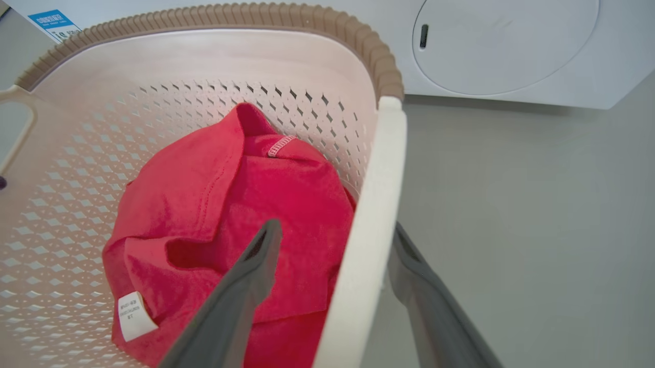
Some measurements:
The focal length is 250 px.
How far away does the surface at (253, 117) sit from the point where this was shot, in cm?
The camera is 18.4 centimetres from the surface at (253, 117).
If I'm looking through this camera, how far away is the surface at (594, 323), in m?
Looks like 0.180 metres.
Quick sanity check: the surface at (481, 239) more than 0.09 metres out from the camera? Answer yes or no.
yes
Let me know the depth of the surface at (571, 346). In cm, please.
17.9 centimetres from the camera.
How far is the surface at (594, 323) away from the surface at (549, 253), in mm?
Around 59 millimetres.
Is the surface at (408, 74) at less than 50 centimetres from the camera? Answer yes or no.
yes
